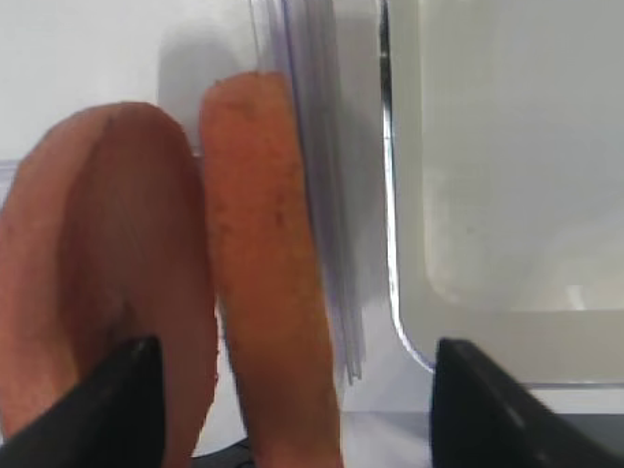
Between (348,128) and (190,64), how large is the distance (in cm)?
4.9

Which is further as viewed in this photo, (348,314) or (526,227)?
(348,314)

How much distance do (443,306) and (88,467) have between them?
150mm

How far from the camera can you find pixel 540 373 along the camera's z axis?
0.20 m

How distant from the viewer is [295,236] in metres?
0.11

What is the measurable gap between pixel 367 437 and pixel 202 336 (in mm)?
392

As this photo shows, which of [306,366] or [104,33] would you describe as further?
[104,33]

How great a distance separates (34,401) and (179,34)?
10.8 centimetres

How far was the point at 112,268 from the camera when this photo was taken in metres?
0.13

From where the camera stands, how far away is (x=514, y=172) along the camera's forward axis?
0.19m

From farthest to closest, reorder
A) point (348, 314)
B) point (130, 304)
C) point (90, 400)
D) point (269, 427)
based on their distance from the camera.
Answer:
point (348, 314) > point (130, 304) > point (269, 427) > point (90, 400)

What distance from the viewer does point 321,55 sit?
7.16 inches

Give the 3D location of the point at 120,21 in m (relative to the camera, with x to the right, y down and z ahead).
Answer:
(-0.053, -0.059, 0.183)

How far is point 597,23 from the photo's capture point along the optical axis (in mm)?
171

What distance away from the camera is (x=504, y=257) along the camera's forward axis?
8.16 inches

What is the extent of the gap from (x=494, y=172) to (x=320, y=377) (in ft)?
0.34

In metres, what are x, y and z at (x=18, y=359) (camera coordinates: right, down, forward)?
(-0.051, 0.022, 0.116)

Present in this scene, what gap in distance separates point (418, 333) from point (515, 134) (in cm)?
6.6

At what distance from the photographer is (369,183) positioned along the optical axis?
0.20 m

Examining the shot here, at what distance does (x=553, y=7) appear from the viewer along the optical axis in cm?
17.0

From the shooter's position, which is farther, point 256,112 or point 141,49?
point 141,49

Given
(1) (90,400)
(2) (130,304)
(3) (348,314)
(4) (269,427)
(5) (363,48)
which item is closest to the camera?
(1) (90,400)

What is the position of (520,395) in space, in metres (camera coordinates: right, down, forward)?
(0.029, 0.023, 0.096)
